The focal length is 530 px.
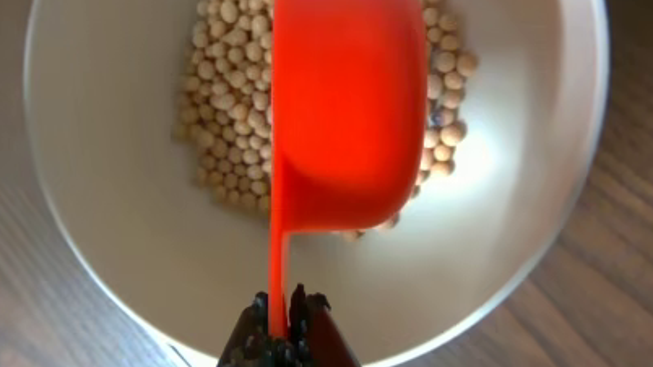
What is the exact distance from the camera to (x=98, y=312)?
0.29 m

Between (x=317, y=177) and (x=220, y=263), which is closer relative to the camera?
(x=317, y=177)

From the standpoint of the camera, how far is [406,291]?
0.17m

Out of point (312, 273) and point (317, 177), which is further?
point (312, 273)

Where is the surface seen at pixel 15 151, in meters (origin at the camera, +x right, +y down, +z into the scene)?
(-0.186, -0.019, 0.295)

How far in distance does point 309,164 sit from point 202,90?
0.13m

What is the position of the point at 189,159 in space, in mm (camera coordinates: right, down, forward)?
(-57, -10, 214)

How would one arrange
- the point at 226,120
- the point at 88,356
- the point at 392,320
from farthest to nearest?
the point at 88,356 → the point at 226,120 → the point at 392,320

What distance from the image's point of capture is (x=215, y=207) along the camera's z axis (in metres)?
0.21

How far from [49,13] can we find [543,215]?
0.519 ft

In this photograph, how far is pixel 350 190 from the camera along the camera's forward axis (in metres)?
0.09

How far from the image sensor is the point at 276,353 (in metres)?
0.08

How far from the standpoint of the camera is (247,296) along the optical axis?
0.18 metres

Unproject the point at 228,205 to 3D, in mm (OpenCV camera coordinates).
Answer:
(-40, 9, 212)

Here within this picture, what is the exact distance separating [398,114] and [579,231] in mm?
160

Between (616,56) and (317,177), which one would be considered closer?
(317,177)

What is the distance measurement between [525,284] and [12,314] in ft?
0.95

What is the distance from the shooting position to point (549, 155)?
139 mm

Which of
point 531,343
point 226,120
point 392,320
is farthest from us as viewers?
point 531,343

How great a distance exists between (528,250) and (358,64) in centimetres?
6.8

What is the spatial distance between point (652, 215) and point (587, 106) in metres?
0.12

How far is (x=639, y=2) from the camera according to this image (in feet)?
0.68

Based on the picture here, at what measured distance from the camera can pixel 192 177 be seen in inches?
8.41
